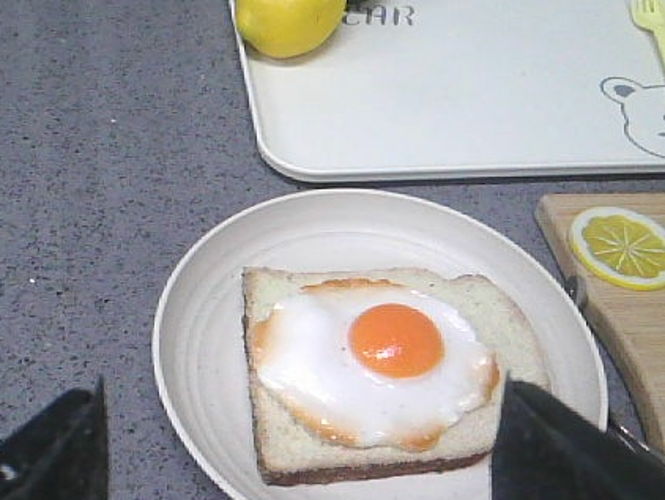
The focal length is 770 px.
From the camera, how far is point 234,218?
380 millimetres

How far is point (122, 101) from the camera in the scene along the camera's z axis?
48.0 cm

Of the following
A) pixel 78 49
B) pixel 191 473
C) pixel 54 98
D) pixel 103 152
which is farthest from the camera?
pixel 78 49

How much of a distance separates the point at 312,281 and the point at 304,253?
3.3 centimetres

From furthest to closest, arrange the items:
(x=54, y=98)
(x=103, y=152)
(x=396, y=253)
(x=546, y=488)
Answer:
(x=54, y=98), (x=103, y=152), (x=396, y=253), (x=546, y=488)

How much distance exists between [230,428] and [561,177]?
274 mm

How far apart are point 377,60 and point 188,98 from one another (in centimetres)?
14.2

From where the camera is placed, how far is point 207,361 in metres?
0.34

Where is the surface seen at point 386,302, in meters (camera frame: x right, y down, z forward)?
(0.025, 0.024, 0.359)

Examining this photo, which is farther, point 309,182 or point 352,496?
point 309,182

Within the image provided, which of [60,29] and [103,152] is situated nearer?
[103,152]

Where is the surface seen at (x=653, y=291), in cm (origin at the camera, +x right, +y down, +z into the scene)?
(16.3, 2.1, 40.3)

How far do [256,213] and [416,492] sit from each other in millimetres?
154

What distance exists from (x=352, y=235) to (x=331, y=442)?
13.0cm

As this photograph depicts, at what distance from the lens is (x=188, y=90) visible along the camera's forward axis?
497 millimetres

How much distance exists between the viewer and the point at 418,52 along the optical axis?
0.56 metres

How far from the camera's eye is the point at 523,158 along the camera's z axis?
491mm

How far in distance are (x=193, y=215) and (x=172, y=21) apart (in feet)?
0.67

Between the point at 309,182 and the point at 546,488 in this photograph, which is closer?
the point at 546,488

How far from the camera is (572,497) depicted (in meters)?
0.09

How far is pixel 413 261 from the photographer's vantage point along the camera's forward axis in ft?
1.32

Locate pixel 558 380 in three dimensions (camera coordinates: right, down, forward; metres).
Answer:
(0.103, 0.060, 0.358)

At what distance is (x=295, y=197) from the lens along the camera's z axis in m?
0.40
